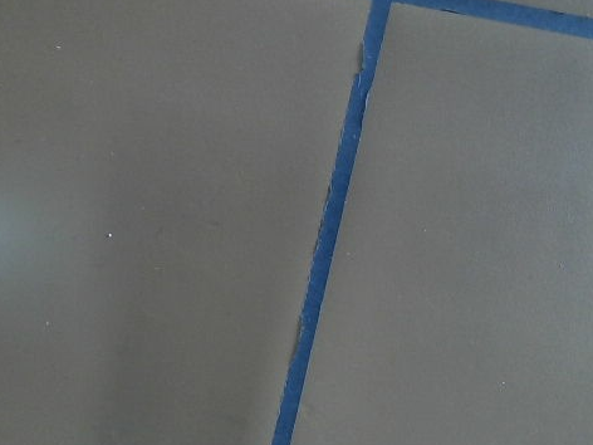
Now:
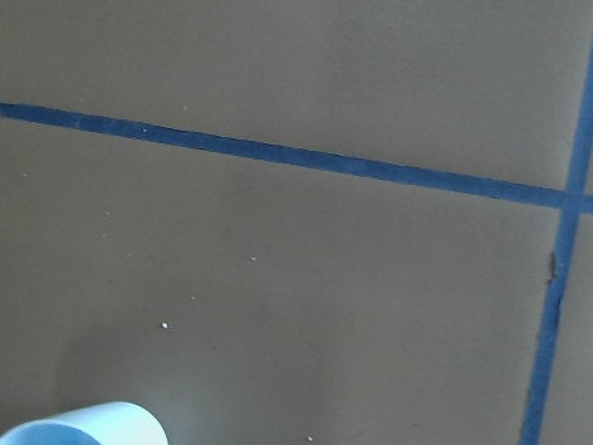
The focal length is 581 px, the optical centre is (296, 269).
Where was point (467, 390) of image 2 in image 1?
[269, 188]
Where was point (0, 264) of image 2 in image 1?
out of view
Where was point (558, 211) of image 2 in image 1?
[369, 0]
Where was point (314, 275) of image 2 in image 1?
[119, 65]
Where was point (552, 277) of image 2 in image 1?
[359, 70]
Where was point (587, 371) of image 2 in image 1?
[389, 170]
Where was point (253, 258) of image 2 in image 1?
[57, 46]
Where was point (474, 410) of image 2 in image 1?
[274, 209]
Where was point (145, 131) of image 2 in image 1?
out of view
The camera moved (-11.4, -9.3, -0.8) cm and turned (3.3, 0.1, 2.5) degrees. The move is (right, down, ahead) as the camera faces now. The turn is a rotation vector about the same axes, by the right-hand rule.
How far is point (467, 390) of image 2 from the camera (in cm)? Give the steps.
Match in image 1: (269, 188)
Lens distortion: small
Corrected for the turn = (269, 188) rotated by (-3.3, -0.1, -2.5) degrees = (265, 223)
Parallax in x = 265 - 467 = -202 px
Pixels from centre = 265 - 296 = -31 px
Depth = (focal length · move right - pixels from centre · move ahead) / parallax = (581 · (-11.4) - (-31) · (-0.8)) / (-202) = (-6623.4 - 24.8) / (-202) = -6648.2 / (-202) = 32.9 cm
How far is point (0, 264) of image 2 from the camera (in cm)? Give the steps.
Match in image 1: out of view, so can't triangulate
Depth by eye ≈ 35.3 cm
